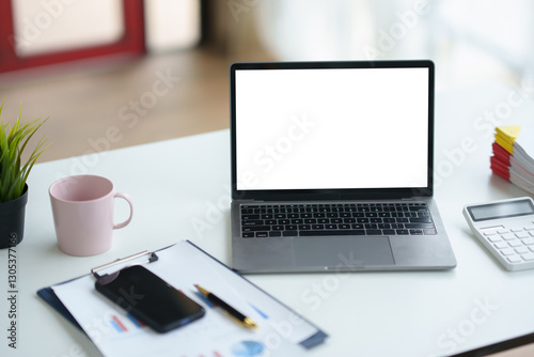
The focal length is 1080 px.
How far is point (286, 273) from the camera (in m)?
1.444
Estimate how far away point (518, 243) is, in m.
1.491
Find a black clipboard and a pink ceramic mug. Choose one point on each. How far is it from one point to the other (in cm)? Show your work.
Black clipboard: at (153, 258), depth ≈ 145.1 cm
Pink ceramic mug: at (84, 214), depth ≈ 144.7 cm
Difference across the image ≈ 10.9 cm
Depth difference = 145.1 - 144.7 = 0.4 cm
Total distance = sqrt(difference across the image^2 + depth difference^2) = sqrt(10.9^2 + 0.4^2) = 10.9 cm
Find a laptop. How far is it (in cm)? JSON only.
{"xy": [334, 167], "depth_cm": 158.5}
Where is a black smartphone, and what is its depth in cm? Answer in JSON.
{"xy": [150, 298], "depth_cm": 136.7}
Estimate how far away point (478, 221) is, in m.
1.538
